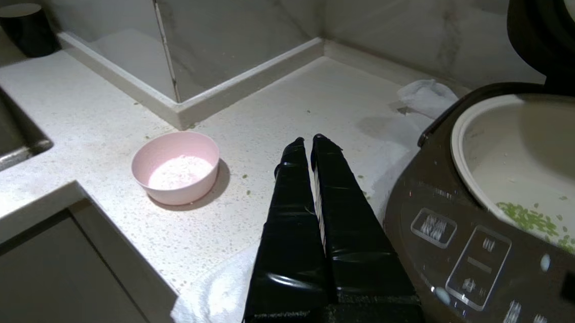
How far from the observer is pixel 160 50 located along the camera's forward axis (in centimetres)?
50.5

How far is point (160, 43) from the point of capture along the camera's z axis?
49.7 centimetres

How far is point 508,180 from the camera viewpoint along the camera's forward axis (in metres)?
0.391

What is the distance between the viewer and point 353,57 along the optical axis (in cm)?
74.9

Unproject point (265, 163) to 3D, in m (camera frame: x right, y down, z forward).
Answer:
(-0.035, 0.003, 0.514)

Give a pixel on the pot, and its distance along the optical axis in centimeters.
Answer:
[530, 181], 39.1 centimeters

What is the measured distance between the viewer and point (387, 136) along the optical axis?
1.835ft

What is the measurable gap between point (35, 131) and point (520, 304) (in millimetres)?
747

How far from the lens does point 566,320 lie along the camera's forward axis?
150 millimetres

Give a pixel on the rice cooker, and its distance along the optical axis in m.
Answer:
[474,243], 0.181 m

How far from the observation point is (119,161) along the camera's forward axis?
0.513m

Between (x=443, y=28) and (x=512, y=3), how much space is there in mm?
315

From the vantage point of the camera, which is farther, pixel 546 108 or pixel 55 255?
pixel 55 255

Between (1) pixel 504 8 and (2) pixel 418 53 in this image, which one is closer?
(1) pixel 504 8

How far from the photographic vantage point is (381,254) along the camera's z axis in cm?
7.9

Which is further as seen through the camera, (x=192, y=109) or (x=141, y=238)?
(x=192, y=109)

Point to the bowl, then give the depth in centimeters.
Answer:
(176, 168), 49.8 centimeters

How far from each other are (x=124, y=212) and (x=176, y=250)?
0.103 m

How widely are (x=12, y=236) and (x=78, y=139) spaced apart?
0.579ft

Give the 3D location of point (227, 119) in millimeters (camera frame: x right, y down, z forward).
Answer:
(-111, -76, 599)
